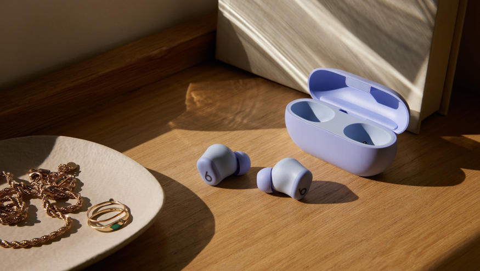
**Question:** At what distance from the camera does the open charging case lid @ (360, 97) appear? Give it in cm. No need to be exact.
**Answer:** 47 cm

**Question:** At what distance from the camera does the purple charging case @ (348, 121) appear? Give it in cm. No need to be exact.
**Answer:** 45 cm

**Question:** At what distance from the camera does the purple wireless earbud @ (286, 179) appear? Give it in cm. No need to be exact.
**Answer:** 42 cm

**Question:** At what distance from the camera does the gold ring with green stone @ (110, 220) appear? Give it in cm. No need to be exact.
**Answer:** 41 cm

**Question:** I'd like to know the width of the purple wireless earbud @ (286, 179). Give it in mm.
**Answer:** 19 mm

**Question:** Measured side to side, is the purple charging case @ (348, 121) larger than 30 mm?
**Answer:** yes

